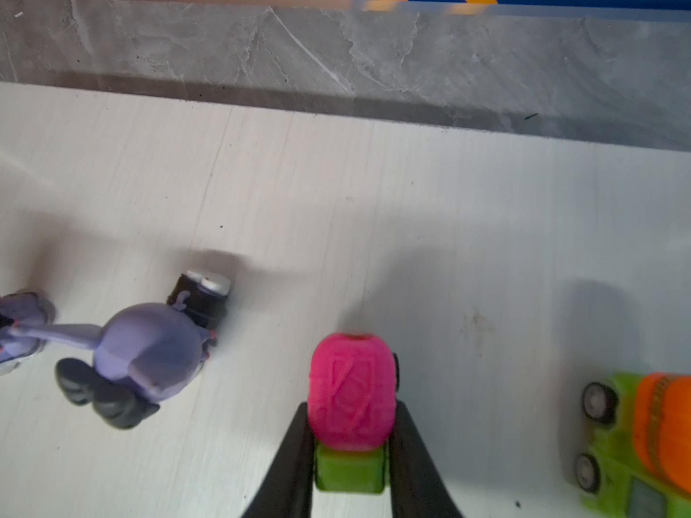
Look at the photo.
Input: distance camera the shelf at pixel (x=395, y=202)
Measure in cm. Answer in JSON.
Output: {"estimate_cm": 13.7}
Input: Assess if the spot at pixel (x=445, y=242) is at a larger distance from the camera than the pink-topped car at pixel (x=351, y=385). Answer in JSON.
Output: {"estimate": true}
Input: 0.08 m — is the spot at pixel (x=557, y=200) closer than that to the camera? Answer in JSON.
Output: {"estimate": false}
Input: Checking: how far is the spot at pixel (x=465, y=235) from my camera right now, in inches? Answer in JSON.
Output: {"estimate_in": 5.1}
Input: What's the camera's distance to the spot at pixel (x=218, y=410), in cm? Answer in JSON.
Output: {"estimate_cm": 12.6}
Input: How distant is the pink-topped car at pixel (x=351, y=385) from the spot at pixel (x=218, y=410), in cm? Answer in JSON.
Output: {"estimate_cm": 7.7}
